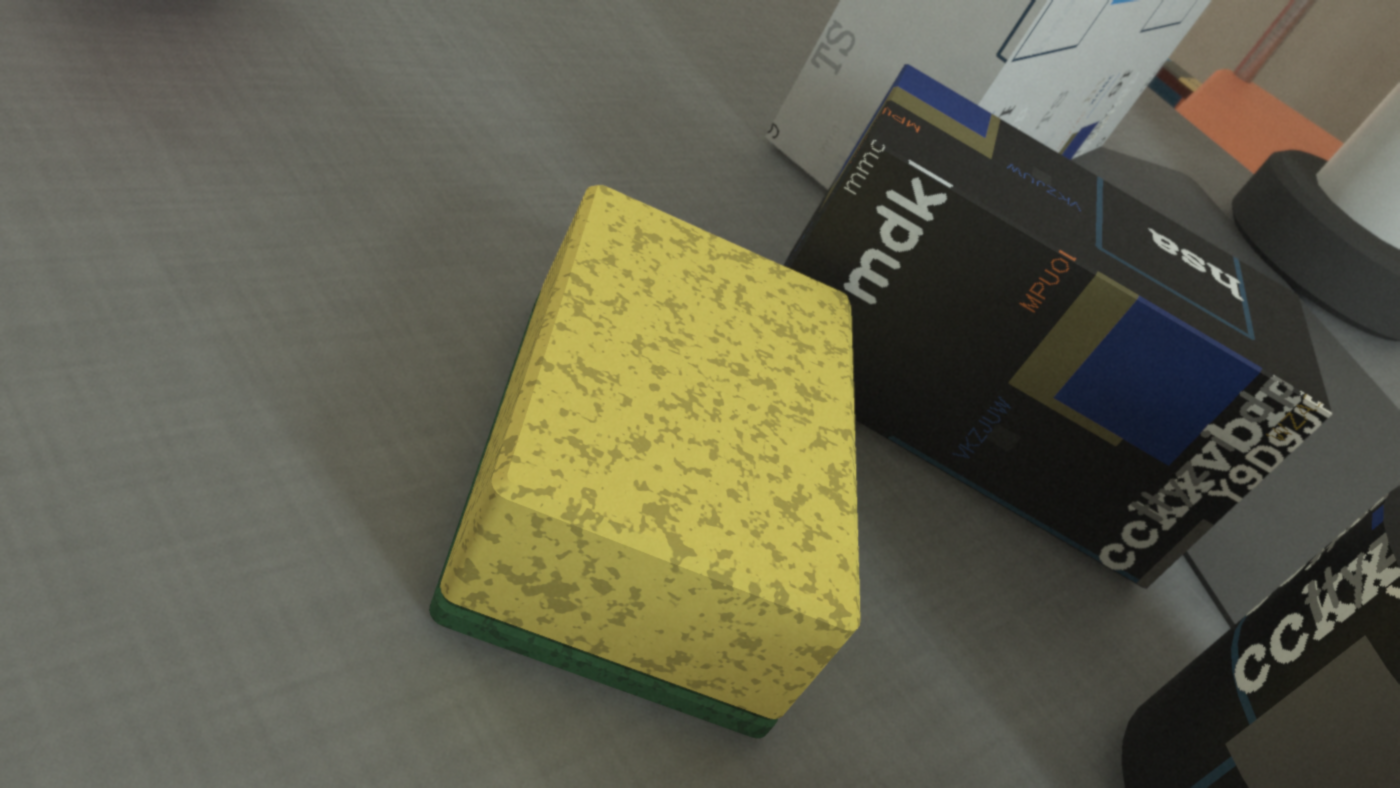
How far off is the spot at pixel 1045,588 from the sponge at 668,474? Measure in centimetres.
13.6
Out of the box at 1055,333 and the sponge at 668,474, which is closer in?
sponge
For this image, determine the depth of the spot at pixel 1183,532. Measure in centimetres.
30.9
